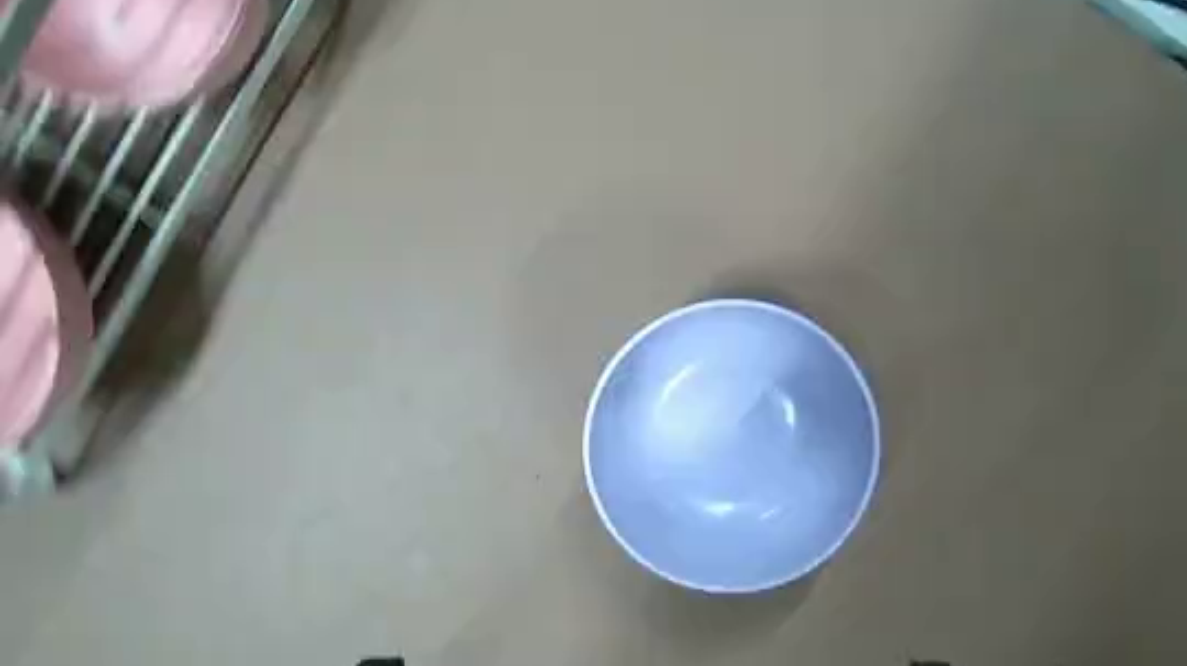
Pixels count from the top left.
Prompt: I'm wondering whether the bowl at (730,442) is less wide than 90 millimeters.
Response: No

